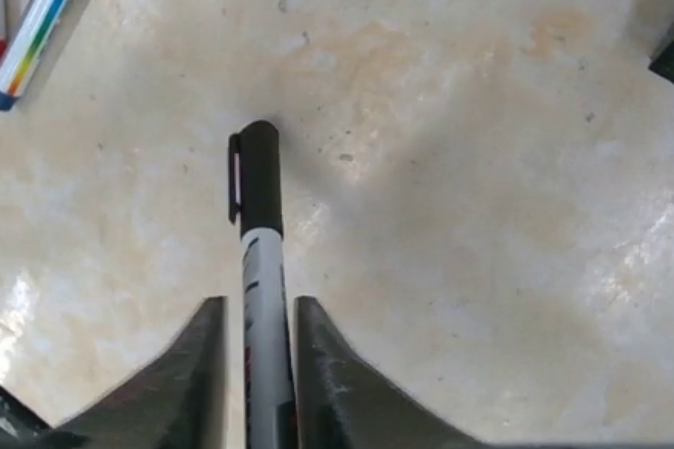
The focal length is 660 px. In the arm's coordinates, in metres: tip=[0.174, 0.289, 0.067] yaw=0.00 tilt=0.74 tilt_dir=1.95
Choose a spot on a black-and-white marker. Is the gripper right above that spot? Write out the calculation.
Black-and-white marker: pixel (258, 199)
Spot straight below the gripper: (325, 255)
Error right in the image ≈ -0.010 m
Error up in the image ≈ 0.021 m
Image right, in the arm's axes = (cos(yaw), sin(yaw)) = (cos(0.00), sin(0.00)) = (1.000, 0.000)
Image up, in the arm's axes = (-sin(yaw), cos(yaw)) = (0.000, 1.000)
Move = error right × image right + error up × image up = -0.010 × (1.000, 0.000) + 0.021 × (0.000, 1.000) = (-0.010, 0.021) m
Goal = tip + move = (0.174, 0.289) + (-0.010, 0.021) = (0.164, 0.310) m
Distance to move = √((-0.010)² + 0.021²) = 0.023 m
Lined up (within 0.02 m)? 0.023 ≥ 0.02, so no
